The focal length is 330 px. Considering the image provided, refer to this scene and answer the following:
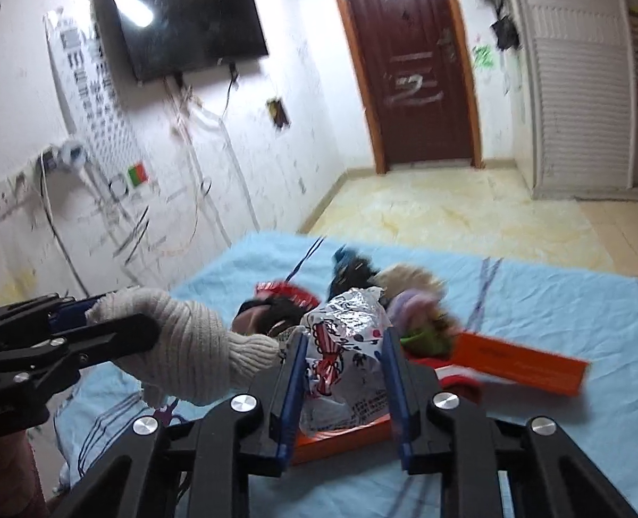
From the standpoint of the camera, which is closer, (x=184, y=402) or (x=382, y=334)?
(x=382, y=334)

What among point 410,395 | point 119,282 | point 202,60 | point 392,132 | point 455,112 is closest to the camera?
point 410,395

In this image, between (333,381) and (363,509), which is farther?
(363,509)

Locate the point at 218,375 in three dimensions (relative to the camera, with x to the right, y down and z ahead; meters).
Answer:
(-0.050, 0.056, 0.147)

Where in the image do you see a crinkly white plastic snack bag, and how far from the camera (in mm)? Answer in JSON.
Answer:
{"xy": [346, 350], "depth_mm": 112}

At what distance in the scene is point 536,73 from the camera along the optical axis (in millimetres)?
1308

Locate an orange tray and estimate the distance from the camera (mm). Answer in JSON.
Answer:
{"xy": [341, 440], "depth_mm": 171}

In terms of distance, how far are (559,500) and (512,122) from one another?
2.613 metres

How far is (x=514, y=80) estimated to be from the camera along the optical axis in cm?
160.4

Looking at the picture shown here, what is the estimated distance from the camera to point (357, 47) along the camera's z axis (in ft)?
6.919

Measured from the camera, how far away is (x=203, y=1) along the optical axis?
1.042 metres

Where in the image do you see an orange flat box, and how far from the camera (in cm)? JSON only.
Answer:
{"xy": [522, 368], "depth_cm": 16.2}

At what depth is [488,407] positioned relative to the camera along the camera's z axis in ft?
0.573

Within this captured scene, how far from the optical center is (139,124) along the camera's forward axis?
96.1cm

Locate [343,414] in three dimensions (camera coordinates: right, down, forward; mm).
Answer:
(8, 58, 112)

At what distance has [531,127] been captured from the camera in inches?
60.09

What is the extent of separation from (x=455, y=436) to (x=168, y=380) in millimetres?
135

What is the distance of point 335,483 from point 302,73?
240.6 centimetres

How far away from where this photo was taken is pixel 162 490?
2.20 inches

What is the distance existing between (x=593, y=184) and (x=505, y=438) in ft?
7.555
